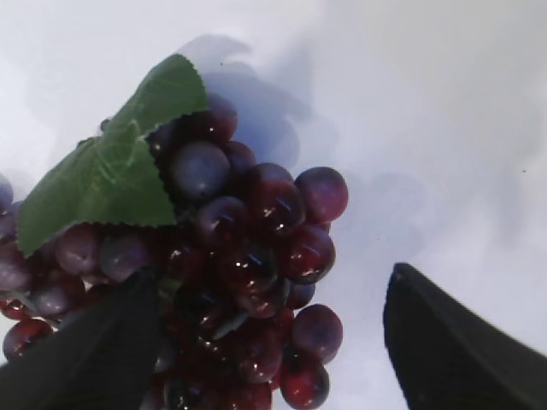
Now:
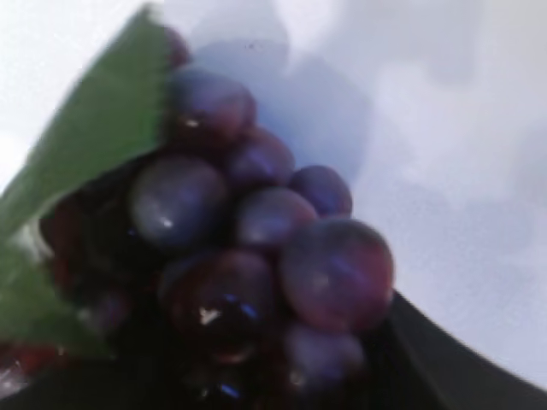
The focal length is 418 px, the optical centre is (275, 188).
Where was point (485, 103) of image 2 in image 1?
[381, 100]
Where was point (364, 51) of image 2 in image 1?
[298, 66]
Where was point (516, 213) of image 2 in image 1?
[410, 177]
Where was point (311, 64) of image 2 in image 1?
[263, 75]
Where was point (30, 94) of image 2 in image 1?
[63, 98]
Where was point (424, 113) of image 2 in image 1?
[341, 107]
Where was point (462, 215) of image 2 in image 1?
[373, 179]
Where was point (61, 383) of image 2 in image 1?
on the gripper
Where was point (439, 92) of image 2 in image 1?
[350, 93]
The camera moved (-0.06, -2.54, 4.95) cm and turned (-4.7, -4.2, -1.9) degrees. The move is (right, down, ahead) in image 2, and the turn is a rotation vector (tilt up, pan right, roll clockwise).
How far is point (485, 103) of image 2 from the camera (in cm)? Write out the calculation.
Same point in image 1: (381, 100)
Lens distortion: small
Corrected for the turn = (381, 100) rotated by (4.7, 4.2, 1.9) degrees = (421, 65)
Parallax in x = 421 − 485 = -64 px
Pixels from centre = 421 − 275 = 146 px
Depth = (focal length × move right − pixels from centre × move ahead) ÷ parallax = (418 × (-0.06) − 146 × 4.95) ÷ (-64) = (-25.08 − 722.7) ÷ (-64) = -747.78 ÷ (-64) = 11.7 cm
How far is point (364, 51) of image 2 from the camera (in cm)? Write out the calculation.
Same point in image 1: (298, 66)
Lens distortion: small
Corrected for the turn = (298, 66) rotated by (4.7, 4.2, 1.9) degrees = (335, 28)
Parallax in x = 335 − 364 = -29 px
Pixels from centre = 335 − 275 = 60 px
Depth = (focal length × move right − pixels from centre × move ahead) ÷ parallax = (418 × (-0.06) − 60 × 4.95) ÷ (-29) = (-25.08 − 297) ÷ (-29) = -322.08 ÷ (-29) = 11.1 cm
